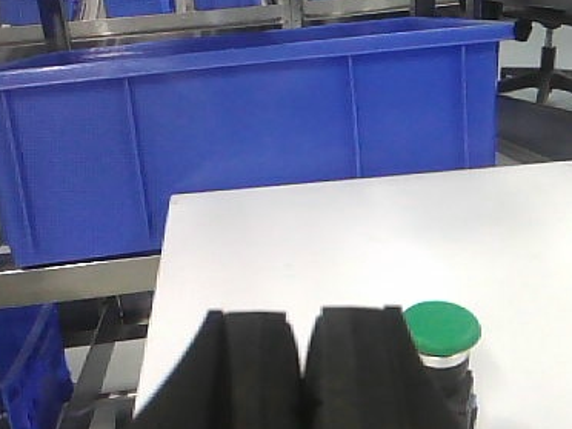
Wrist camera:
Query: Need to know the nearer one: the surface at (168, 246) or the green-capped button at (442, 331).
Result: Should be the green-capped button at (442, 331).
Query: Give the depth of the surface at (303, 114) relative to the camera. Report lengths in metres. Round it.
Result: That's 0.65 m.
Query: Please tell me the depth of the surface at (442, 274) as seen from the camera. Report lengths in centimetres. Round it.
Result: That's 50 cm.
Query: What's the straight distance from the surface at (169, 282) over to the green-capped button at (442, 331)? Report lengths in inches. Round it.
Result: Approximately 10 in.
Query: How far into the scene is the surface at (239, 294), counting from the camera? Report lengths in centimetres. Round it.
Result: I'd say 50 cm.
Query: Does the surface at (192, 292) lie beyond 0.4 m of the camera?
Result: Yes.
